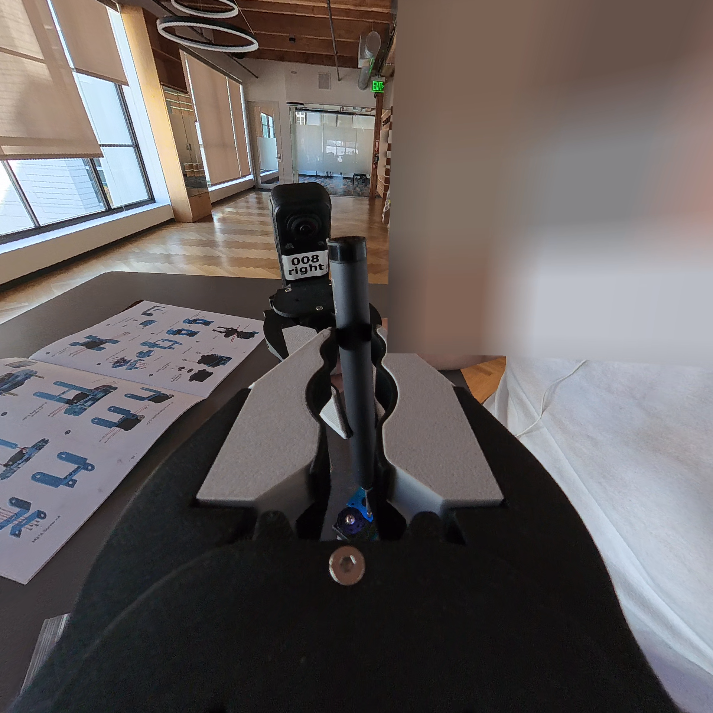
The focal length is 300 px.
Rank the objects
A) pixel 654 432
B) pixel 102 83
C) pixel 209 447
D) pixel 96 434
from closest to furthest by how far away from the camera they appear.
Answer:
pixel 209 447 < pixel 654 432 < pixel 96 434 < pixel 102 83

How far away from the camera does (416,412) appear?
86 millimetres

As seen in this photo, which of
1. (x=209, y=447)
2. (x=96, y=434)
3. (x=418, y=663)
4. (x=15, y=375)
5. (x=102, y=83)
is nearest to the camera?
(x=418, y=663)

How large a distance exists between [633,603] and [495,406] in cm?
18.3

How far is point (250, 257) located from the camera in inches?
165.89

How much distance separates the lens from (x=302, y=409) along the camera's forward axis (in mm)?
87

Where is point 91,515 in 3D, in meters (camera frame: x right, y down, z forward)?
(-0.228, 0.137, 0.258)

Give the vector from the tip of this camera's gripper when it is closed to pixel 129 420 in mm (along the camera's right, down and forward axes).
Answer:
(-251, 86, 178)

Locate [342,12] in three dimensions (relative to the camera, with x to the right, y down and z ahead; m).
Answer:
(-0.226, -5.587, 4.858)

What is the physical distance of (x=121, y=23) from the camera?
4.200 meters

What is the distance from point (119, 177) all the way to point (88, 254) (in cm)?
168.3

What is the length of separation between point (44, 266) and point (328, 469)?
475.7 cm

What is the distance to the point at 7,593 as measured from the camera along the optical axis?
212 millimetres

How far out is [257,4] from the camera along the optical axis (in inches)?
189.68

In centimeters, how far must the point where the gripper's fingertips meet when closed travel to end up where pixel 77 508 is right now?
30.4

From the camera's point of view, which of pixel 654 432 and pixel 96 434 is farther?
pixel 96 434

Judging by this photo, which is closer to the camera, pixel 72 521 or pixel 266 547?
pixel 266 547

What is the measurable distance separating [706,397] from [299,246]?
29.0 centimetres

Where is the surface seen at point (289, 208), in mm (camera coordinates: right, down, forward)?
(-48, -105, 213)

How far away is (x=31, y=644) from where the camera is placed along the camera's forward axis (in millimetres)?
192

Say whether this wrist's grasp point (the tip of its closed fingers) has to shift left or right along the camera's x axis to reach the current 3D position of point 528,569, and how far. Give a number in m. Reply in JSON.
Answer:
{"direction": "right", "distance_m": 0.031}

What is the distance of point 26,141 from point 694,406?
5.208 meters

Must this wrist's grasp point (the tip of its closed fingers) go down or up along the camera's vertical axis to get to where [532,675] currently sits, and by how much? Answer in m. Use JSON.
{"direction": "down", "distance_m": 0.056}

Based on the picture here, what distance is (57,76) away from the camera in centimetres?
338.3

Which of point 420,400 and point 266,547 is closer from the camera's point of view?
point 266,547

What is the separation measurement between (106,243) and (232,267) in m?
1.916

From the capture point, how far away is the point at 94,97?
163.53 inches
